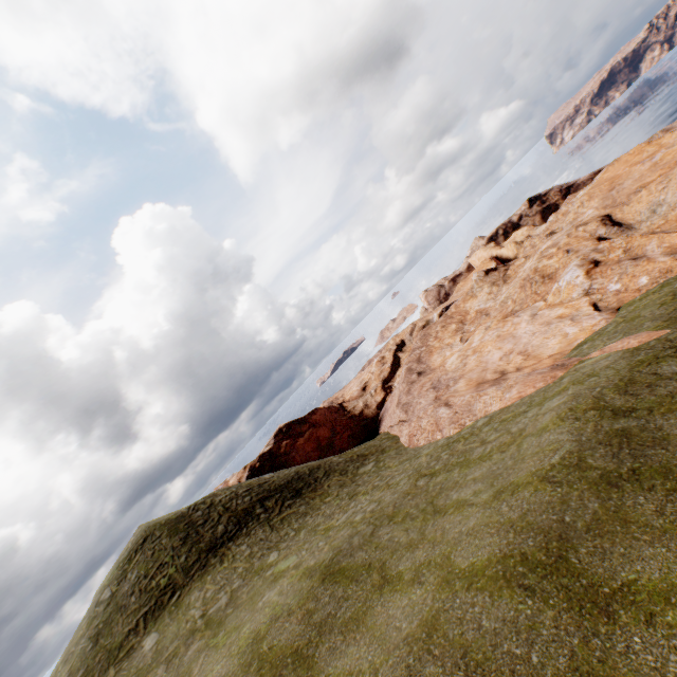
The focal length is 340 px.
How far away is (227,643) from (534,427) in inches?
552

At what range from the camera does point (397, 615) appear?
811 cm

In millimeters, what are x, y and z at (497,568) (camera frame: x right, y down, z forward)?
(3391, 4901, 7211)

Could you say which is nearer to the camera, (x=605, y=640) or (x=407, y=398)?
(x=605, y=640)

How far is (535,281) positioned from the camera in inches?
1118

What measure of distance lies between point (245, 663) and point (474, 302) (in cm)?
4350

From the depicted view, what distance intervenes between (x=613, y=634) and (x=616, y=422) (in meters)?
6.13

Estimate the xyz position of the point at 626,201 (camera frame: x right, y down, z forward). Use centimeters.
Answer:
(2293, -1089, 2692)

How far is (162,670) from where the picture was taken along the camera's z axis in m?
15.0

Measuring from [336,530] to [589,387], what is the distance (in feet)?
41.7

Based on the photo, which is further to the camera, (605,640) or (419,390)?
(419,390)

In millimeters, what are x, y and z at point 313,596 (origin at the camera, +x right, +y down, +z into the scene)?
(-827, 8566, 11258)

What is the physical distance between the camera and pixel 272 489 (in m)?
26.1

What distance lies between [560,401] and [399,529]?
772 cm

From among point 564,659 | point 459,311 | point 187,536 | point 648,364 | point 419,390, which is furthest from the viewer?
point 459,311

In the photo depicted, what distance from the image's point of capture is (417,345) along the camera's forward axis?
1826 inches

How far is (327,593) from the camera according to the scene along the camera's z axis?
1082cm

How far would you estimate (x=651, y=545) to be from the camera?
613 centimetres

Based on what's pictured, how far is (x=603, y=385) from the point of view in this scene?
11875mm

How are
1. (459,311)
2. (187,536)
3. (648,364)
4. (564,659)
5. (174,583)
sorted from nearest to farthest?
(564,659)
(648,364)
(174,583)
(187,536)
(459,311)

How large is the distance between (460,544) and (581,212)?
40079 millimetres

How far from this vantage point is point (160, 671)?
49.3ft

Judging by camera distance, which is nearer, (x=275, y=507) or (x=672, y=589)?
(x=672, y=589)
